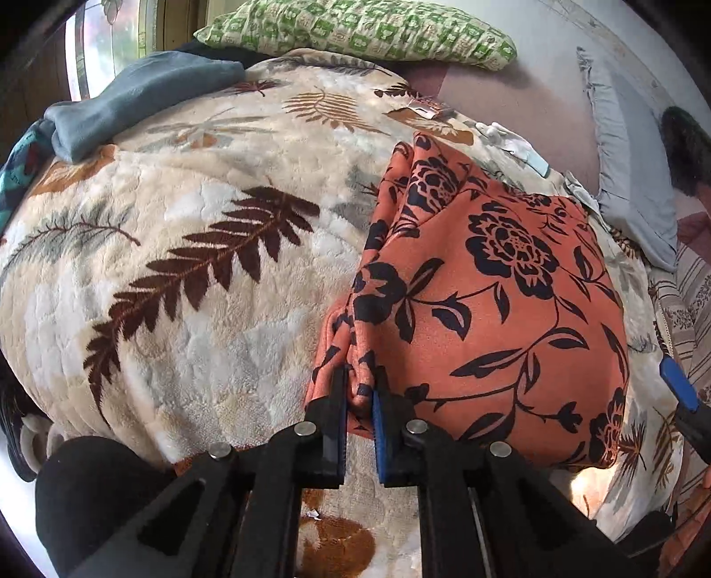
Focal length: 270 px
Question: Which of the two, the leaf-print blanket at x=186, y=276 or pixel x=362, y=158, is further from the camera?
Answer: pixel x=362, y=158

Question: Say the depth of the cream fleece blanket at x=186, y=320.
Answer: 5.1 inches

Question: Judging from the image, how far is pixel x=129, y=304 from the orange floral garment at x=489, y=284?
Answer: 8.3 inches

